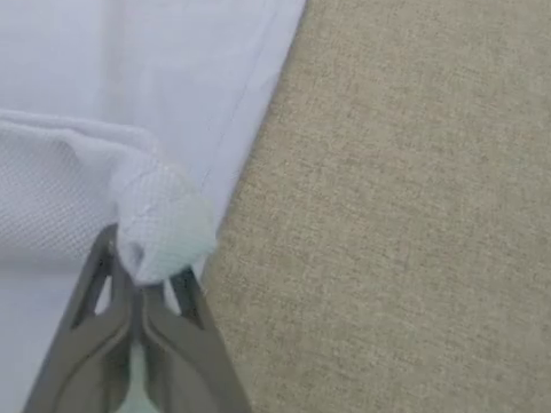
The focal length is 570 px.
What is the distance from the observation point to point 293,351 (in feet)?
0.65

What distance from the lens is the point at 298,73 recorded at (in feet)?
0.83

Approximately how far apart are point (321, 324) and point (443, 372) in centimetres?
4.3

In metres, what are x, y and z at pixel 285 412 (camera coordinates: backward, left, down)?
(-0.190, -0.002, 0.065)

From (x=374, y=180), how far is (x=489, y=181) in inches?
1.96

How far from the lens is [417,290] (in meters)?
0.22

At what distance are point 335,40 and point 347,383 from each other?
0.497 feet

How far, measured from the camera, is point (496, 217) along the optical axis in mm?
246

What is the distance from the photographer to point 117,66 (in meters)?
0.23

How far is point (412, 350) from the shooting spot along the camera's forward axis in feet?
0.69

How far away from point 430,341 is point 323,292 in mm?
39

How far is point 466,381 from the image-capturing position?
0.21 m

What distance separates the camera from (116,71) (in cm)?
22.4

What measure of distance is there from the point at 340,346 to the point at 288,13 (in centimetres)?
15.0

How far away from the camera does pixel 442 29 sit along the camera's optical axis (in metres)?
0.29

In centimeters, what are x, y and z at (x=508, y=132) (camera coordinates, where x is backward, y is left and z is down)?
(-27.0, -9.7, -3.3)

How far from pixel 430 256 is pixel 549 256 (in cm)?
4.9

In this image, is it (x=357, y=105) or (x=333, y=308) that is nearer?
(x=333, y=308)

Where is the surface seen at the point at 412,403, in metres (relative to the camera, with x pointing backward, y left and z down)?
(-0.203, -0.043, 0.064)
